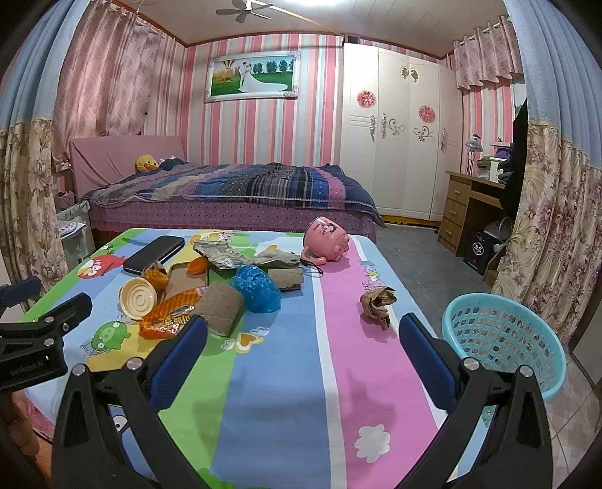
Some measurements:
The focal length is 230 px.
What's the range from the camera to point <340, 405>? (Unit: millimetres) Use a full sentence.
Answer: The range from the camera to point <340, 405> is 181 millimetres.
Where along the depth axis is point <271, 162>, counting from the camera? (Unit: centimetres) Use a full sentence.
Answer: The distance from the camera to point <271, 162> is 293.3 centimetres.
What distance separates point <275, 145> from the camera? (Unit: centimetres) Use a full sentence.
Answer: Point <275, 145> appears at a camera distance of 289.5 centimetres.
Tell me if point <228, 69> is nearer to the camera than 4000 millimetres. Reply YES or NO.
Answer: YES
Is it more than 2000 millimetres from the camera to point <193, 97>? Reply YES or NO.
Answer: YES
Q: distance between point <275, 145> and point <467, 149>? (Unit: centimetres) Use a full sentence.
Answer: The segment joining point <275, 145> and point <467, 149> has a length of 247.2 centimetres.
